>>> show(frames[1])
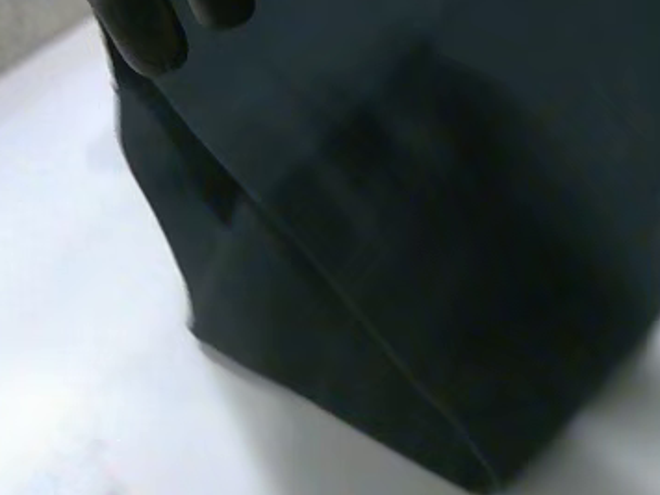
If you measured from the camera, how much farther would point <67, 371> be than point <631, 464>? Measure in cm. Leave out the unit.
11.9
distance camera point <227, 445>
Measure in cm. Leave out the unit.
21.2
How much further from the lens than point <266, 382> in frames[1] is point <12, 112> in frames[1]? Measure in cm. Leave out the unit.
37.4
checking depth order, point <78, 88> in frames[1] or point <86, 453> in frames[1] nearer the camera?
point <86, 453> in frames[1]
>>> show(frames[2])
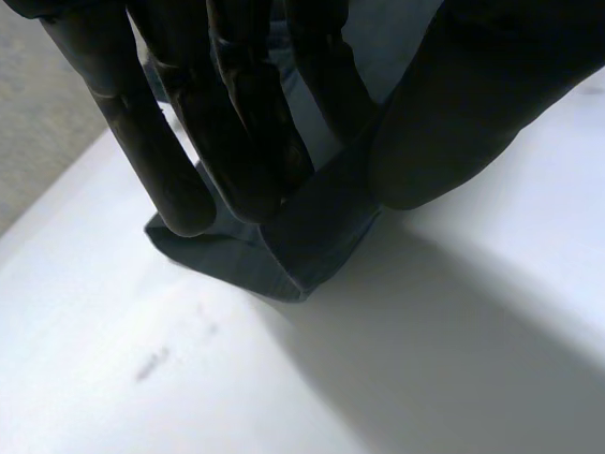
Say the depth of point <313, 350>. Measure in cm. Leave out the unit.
19.7
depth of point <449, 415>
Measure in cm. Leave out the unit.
15.3
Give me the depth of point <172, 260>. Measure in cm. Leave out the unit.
31.8
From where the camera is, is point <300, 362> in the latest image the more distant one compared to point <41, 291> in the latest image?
Nope
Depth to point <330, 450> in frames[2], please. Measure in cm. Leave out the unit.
16.5
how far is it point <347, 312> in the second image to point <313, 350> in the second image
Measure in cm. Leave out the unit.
2.3
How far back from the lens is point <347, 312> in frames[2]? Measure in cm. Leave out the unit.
19.9
